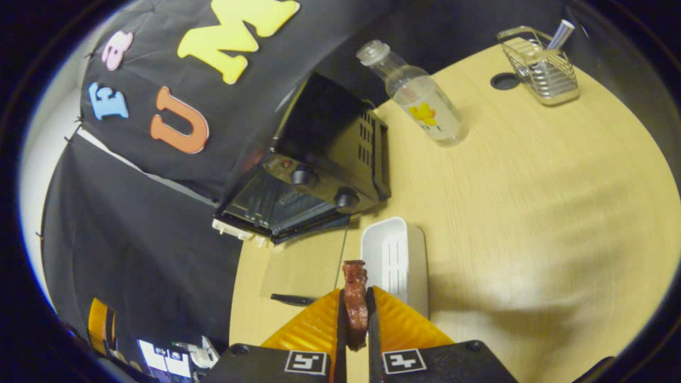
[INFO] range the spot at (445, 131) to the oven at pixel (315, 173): 197 mm
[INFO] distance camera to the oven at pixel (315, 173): 259 mm
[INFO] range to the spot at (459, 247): 244 mm
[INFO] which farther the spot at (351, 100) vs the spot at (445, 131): the spot at (351, 100)
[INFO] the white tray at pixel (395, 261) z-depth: 278 mm
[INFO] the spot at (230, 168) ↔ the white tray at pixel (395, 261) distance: 926 mm
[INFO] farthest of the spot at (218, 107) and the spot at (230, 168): the spot at (230, 168)
